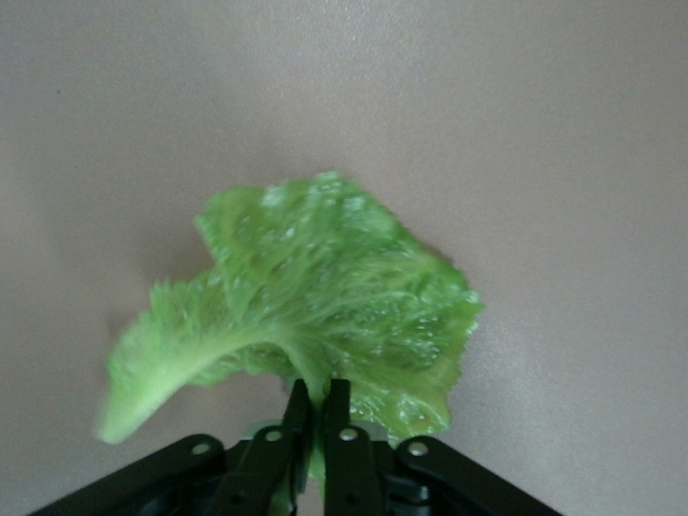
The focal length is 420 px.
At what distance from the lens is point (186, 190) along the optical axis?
0.164 metres

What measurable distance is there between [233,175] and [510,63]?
112 mm

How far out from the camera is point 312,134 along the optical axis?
0.520ft

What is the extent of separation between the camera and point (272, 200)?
0.148 meters

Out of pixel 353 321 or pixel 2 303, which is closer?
pixel 353 321

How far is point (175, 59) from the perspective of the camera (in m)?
0.152

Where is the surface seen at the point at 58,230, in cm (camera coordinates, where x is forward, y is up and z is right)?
(16.7, 1.3, -11.7)

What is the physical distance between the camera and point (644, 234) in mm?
169

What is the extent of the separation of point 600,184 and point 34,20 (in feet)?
0.720

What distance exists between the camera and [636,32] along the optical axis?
5.92 inches

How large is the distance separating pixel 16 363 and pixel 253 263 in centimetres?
12.7

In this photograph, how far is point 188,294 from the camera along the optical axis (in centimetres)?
15.2

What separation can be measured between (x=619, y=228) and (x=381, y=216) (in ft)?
0.329

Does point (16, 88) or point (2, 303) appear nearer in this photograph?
point (16, 88)

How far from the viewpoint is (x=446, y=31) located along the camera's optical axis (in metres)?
0.150

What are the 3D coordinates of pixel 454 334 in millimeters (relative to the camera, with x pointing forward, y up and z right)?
(157, -27, 40)

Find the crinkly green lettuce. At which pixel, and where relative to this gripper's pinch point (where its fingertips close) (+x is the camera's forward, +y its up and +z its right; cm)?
(312, 312), offset (-2.1, 4.5, -0.2)
